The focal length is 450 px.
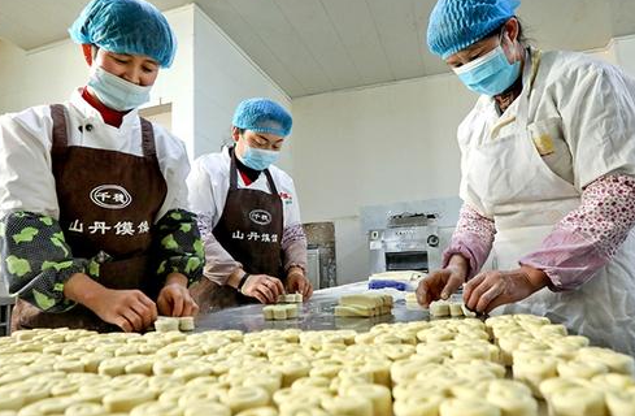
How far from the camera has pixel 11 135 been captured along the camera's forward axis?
1328 millimetres

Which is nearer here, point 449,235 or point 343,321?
point 343,321

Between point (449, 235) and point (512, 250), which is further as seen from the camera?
point (449, 235)

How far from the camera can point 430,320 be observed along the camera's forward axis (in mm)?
1289

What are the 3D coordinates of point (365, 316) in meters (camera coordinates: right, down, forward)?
(0.15, 0.34, 1.39)

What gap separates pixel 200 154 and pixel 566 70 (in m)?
2.66

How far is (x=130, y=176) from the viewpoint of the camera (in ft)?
5.05

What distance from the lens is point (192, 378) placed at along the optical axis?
2.32ft

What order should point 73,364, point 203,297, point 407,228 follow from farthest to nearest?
1. point 407,228
2. point 203,297
3. point 73,364

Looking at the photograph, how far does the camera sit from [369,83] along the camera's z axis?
533cm

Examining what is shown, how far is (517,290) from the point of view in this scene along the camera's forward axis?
115 centimetres

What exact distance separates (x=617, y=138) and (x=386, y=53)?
3.67 m

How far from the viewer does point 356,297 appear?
1.44 meters

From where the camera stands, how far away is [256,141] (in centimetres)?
244

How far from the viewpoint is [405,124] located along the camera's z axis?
17.4 ft

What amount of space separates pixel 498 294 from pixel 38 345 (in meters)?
1.09

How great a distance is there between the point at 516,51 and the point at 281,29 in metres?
2.90

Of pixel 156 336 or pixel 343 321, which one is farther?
pixel 343 321

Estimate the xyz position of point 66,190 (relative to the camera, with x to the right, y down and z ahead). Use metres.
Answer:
(-0.79, -0.05, 1.41)

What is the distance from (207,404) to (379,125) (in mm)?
5047

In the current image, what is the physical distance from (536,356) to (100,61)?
5.08ft

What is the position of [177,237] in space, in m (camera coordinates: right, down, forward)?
(-0.51, 0.11, 1.64)

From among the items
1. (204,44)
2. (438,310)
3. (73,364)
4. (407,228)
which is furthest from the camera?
(407,228)
